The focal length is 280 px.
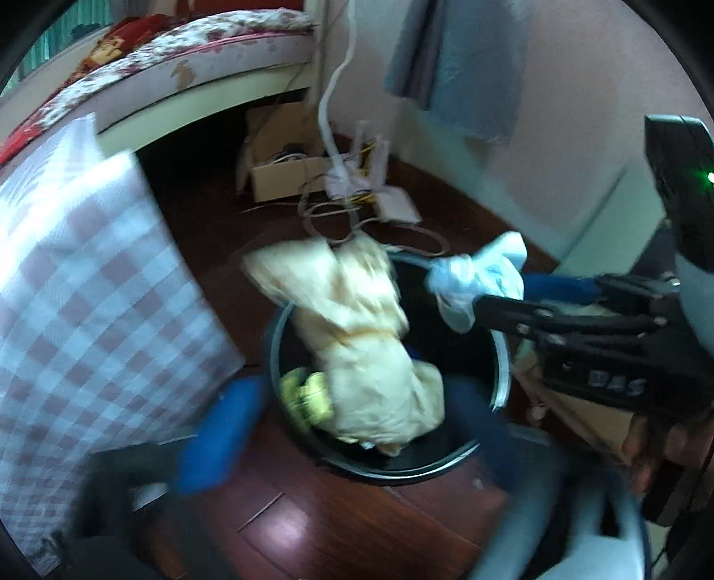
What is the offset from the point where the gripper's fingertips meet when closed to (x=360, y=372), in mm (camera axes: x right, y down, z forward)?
(5, -10, -31)

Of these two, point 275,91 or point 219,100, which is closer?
point 219,100

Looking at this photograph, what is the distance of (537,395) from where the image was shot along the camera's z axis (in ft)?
1.44

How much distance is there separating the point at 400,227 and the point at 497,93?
1.401 feet

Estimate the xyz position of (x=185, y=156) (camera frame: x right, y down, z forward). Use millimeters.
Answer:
(-528, -479, 677)

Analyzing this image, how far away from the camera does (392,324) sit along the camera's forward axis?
11.4 cm

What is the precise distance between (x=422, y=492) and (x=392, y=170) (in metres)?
0.85

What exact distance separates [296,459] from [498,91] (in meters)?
0.72

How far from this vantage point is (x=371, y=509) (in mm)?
353

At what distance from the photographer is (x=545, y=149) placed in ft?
1.44

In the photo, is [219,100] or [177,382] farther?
[219,100]

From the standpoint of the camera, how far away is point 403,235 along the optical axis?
2.203 ft

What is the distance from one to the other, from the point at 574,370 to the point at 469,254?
2.181 ft

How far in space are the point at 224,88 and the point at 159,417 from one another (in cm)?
75.8

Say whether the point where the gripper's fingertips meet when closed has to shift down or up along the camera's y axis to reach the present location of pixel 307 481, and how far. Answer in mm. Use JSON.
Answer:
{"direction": "down", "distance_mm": 252}

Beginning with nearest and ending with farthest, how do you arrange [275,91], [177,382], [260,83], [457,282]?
[457,282] → [177,382] → [260,83] → [275,91]

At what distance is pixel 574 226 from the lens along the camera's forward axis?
0.50 metres

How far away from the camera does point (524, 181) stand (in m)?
0.54

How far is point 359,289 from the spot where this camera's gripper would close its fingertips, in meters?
0.04

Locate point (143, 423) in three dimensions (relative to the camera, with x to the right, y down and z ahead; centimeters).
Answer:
(-15.9, 9.3, 15.3)

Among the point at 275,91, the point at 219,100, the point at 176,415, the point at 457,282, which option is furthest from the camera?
the point at 275,91

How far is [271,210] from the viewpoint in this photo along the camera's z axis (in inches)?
27.27

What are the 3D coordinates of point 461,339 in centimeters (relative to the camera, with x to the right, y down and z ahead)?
(13.8, 4.3, 31.3)

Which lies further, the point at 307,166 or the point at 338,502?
the point at 307,166

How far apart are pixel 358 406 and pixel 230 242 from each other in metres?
0.63

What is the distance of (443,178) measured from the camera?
70.8 centimetres

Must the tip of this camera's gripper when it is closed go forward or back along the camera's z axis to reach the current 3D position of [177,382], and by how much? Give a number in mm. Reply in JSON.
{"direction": "forward", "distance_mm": 37}
